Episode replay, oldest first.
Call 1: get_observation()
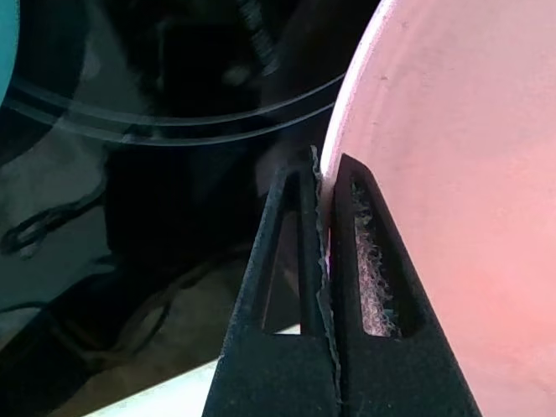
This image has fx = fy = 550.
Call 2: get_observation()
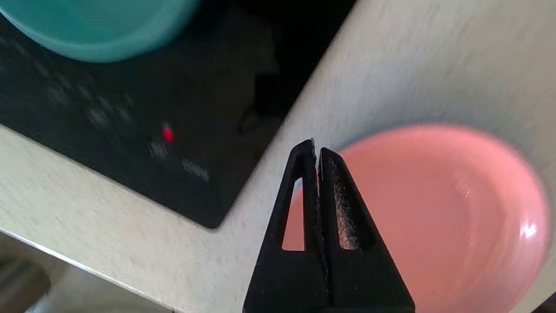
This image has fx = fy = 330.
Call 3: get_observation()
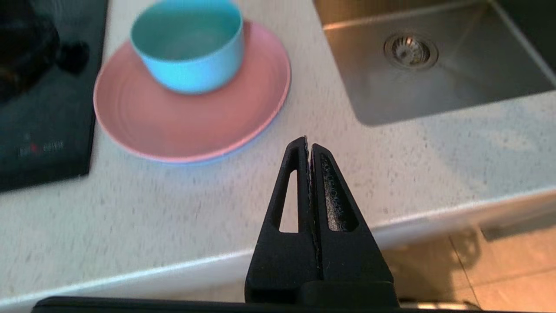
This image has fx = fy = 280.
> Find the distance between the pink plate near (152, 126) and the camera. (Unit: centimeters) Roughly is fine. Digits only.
28
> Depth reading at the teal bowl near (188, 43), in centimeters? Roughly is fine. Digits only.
33
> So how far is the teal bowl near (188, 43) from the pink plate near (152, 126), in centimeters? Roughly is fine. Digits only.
11
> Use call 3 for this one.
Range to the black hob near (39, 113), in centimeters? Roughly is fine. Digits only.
32
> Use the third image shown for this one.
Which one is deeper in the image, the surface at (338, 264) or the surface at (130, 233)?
surface at (130, 233)
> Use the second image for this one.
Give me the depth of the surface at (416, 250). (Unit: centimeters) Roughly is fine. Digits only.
25
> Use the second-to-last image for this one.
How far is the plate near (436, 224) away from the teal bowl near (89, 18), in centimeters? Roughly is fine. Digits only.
27
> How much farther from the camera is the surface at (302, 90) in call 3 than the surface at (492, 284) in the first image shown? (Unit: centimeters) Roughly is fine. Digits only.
12
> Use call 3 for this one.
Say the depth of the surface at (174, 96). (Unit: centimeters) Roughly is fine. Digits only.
30
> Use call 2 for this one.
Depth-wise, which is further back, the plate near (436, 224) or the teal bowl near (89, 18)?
plate
